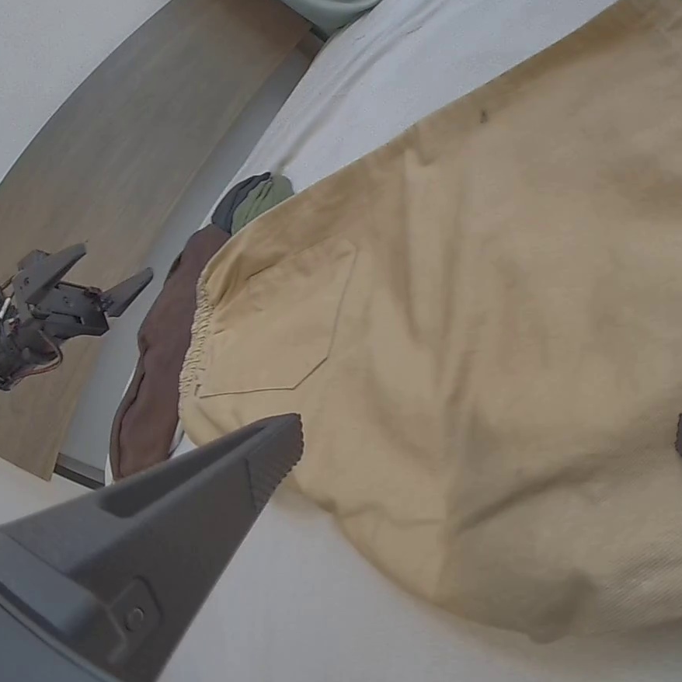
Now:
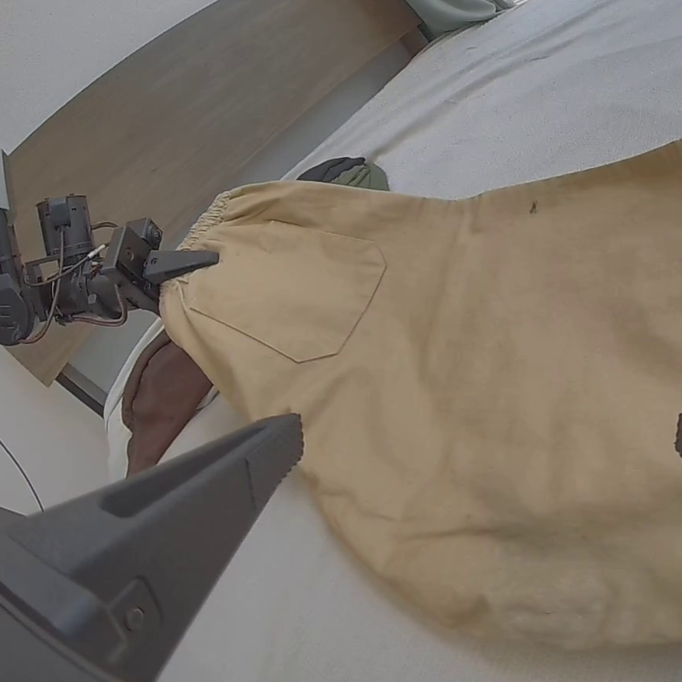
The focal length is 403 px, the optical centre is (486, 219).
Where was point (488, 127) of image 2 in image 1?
[370, 110]
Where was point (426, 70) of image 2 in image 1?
[323, 71]
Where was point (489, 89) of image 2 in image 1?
[372, 73]
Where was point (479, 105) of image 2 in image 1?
[364, 91]
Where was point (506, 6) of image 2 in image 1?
out of view
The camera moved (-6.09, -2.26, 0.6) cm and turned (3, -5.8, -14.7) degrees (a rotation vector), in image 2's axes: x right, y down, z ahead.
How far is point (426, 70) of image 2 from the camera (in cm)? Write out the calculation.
Same point in image 1: (323, 71)
Lens distortion: too large to triangulate
Estimated depth: about 99.2 cm
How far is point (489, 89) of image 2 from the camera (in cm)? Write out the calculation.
Same point in image 1: (372, 73)
Lens distortion: too large to triangulate
Estimated depth: about 59.8 cm
